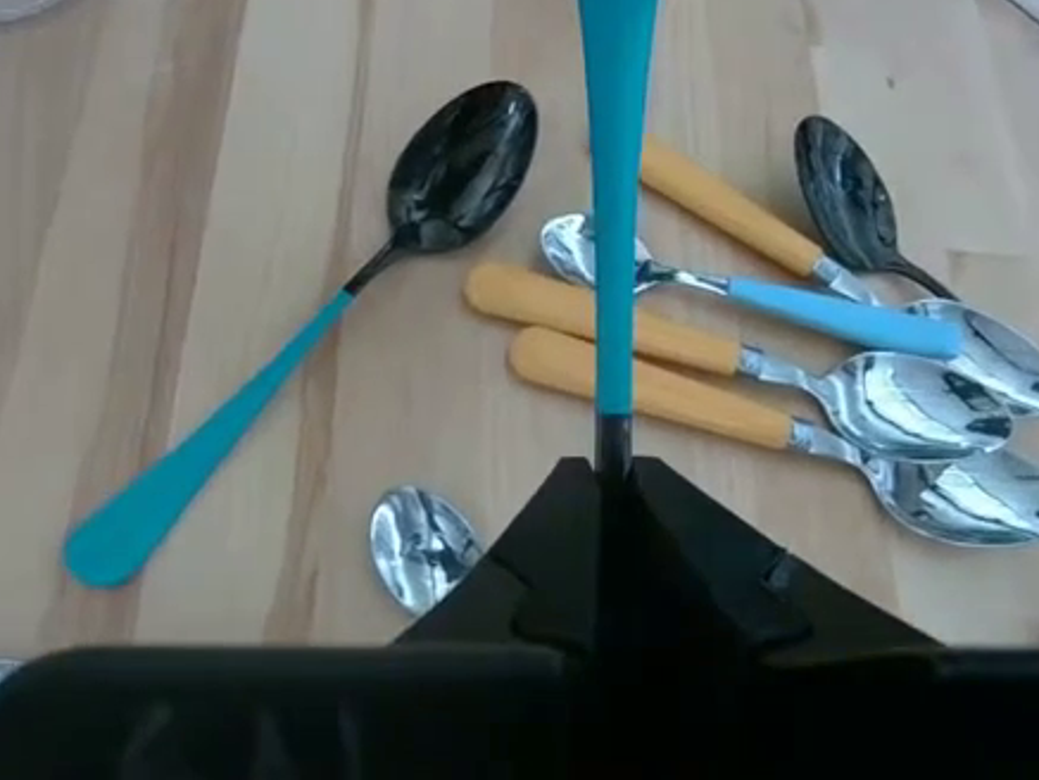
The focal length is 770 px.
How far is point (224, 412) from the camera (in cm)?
23.1
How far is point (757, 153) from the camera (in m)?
0.308
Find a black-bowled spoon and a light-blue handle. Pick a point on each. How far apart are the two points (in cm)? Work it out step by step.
Black-bowled spoon: at (462, 165), depth ≈ 25.7 cm
Light-blue handle: at (112, 541), depth ≈ 21.2 cm
Offset across the image ≈ 14.9 cm
Depth offset = 25.7 − 21.2 = 4.5 cm
Distance = √(offset across the image² + depth offset²) = √(14.9² + 4.5²) = 15.6 cm
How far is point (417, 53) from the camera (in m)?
0.294
